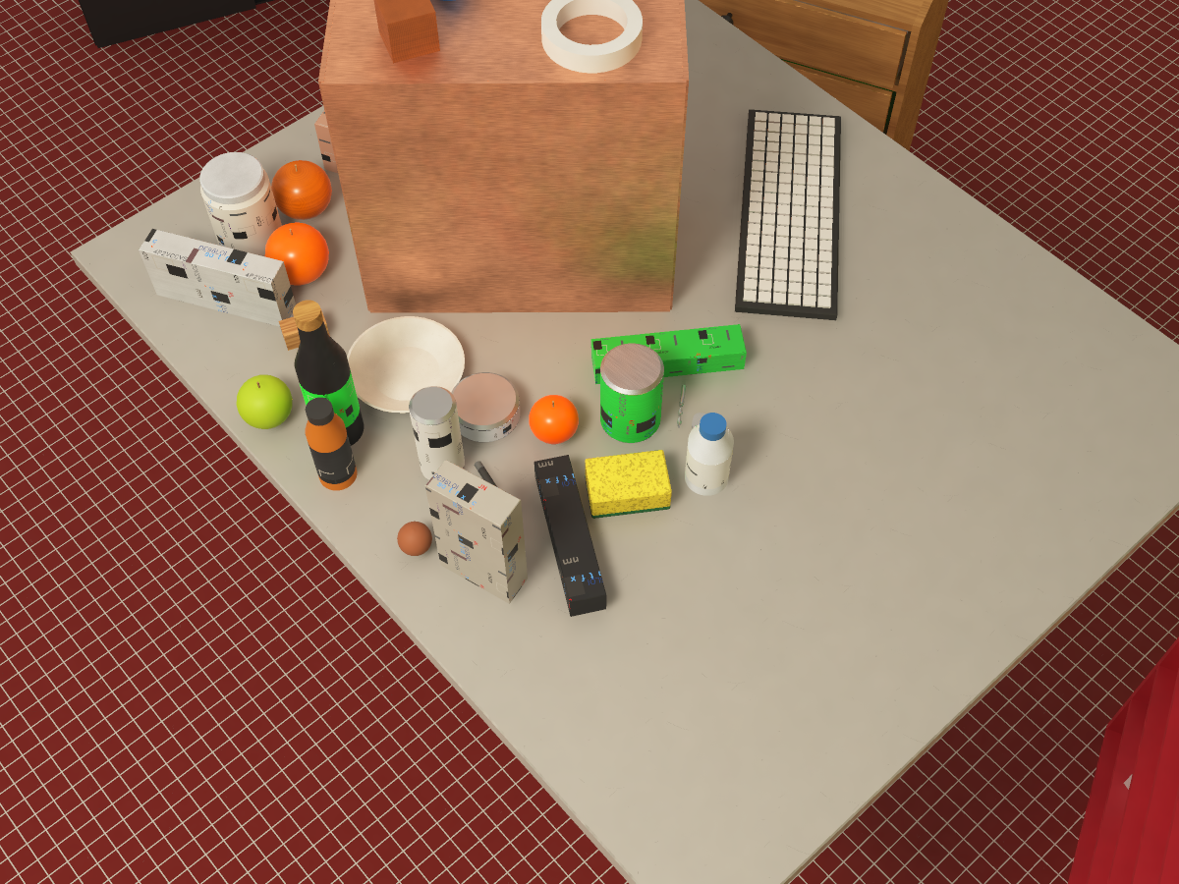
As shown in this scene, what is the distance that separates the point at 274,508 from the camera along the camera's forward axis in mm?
2681

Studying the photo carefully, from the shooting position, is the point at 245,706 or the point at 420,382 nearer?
the point at 420,382

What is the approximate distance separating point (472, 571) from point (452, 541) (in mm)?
52

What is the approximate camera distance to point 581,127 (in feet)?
5.047

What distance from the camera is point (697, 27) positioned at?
2105mm

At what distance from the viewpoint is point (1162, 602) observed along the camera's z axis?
2566 millimetres

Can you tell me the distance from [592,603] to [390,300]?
498 millimetres

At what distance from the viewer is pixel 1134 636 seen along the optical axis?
8.296 feet

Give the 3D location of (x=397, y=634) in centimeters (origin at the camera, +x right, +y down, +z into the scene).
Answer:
(-34.6, 34.6, 253.7)

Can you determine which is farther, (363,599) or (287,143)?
(363,599)

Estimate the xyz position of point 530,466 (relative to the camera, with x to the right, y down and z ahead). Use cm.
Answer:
(-7.1, 2.9, 168.5)

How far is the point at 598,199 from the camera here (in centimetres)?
163.5

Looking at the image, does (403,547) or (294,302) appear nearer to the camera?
(403,547)

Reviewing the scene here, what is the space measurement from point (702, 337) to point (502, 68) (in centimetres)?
43.2

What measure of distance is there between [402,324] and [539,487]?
0.303m

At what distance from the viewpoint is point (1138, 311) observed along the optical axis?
293.1cm

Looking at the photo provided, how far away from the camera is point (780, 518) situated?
1.645 meters

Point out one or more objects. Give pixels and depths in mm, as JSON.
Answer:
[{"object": "ball", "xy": [415, 538], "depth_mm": 1589}, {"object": "block", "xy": [407, 27], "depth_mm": 1471}]
